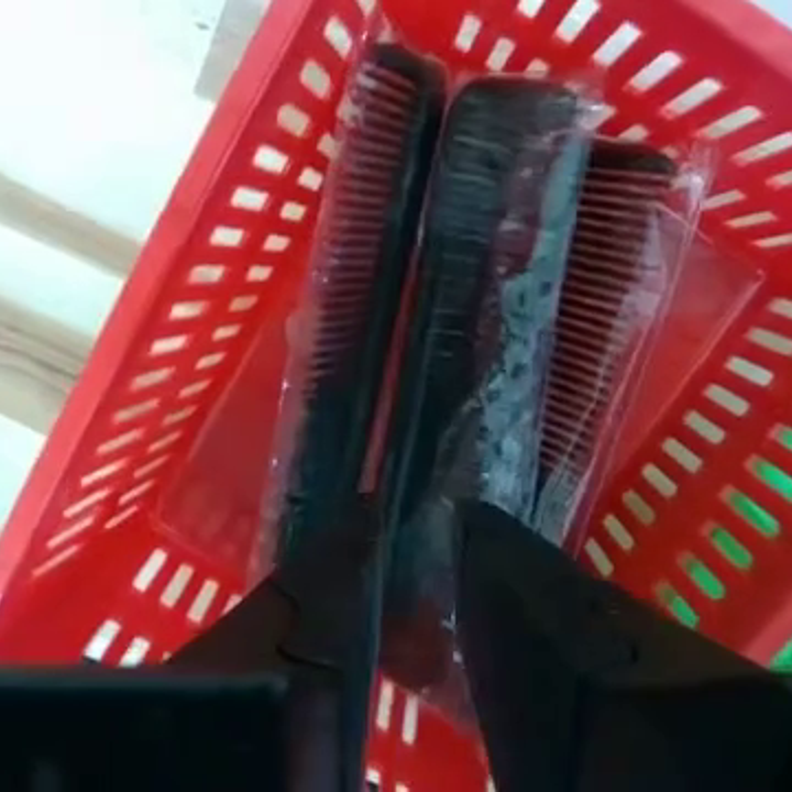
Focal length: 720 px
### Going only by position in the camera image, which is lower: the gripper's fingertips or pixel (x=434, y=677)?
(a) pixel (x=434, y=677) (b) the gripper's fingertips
a

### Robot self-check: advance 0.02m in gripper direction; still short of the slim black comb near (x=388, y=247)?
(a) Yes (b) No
a

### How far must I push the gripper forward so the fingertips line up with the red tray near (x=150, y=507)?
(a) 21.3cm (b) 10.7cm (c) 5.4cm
c

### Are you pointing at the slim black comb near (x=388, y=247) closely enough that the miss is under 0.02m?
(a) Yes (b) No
b

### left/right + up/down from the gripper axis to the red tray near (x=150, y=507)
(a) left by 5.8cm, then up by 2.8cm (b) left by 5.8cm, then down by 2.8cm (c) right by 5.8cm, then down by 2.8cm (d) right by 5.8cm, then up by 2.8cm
b

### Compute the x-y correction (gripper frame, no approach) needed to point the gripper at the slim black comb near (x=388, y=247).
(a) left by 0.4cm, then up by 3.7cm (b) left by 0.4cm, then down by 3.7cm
a

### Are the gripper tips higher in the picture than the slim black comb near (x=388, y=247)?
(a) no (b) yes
a

